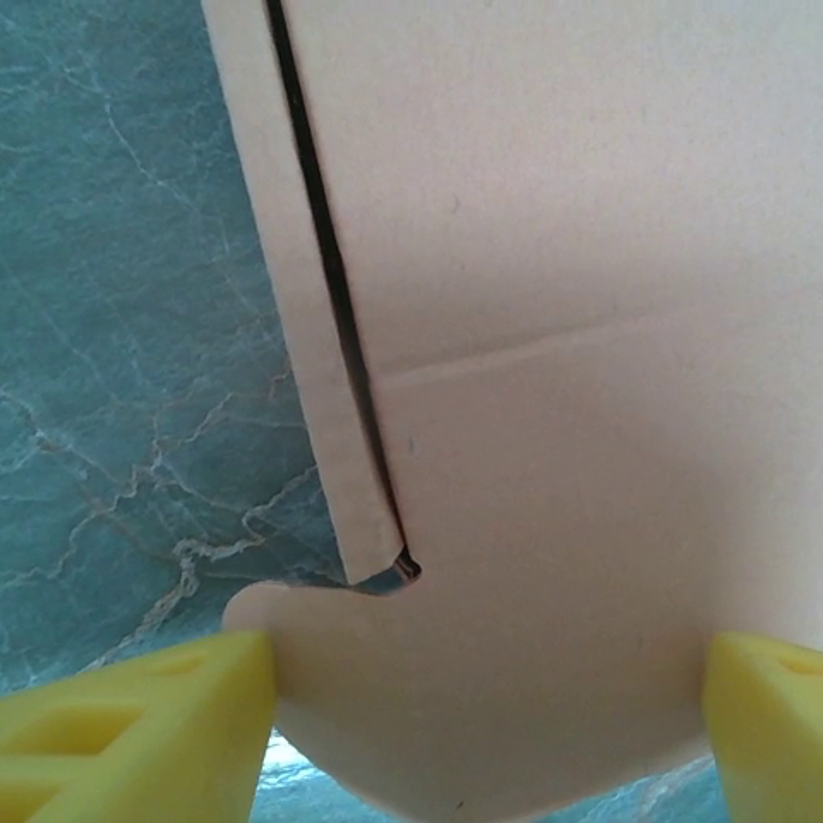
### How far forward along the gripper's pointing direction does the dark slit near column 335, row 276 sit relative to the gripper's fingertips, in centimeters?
about 2 cm

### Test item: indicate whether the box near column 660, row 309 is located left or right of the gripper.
right

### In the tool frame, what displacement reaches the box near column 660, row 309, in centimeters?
right by 2 cm, up by 4 cm and forward by 2 cm

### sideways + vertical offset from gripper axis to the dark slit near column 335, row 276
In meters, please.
left by 0.02 m and up by 0.05 m

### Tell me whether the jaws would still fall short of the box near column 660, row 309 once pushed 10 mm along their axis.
yes

